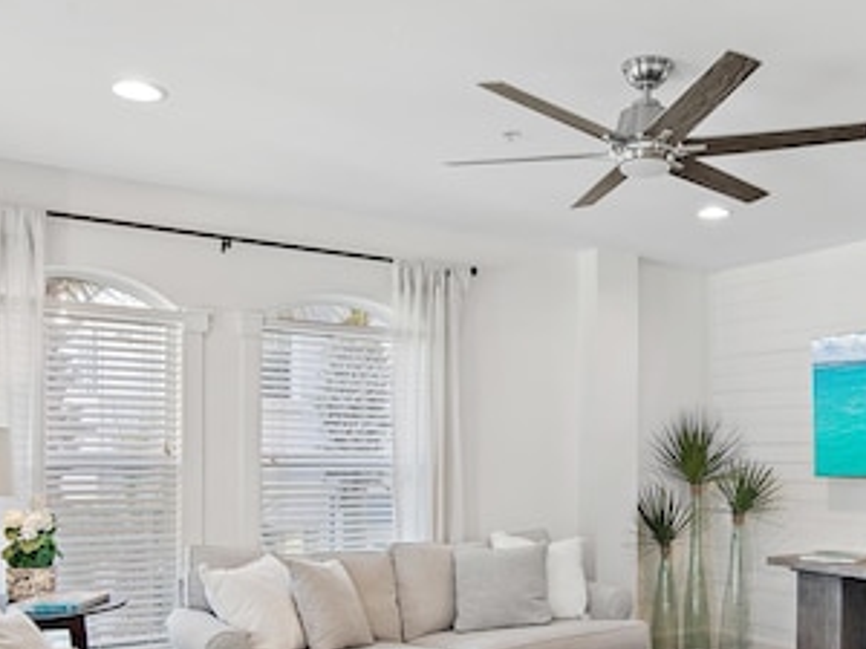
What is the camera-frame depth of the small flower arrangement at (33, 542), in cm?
399.1
